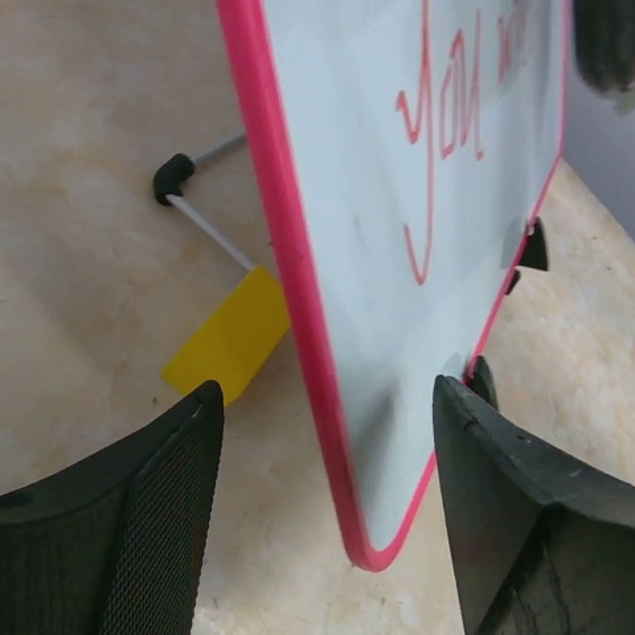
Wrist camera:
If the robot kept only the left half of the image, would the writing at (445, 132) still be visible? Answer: no
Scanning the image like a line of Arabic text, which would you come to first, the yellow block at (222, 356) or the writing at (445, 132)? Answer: the writing
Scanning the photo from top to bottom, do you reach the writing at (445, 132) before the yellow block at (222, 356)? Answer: yes
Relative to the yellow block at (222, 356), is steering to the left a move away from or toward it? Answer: toward
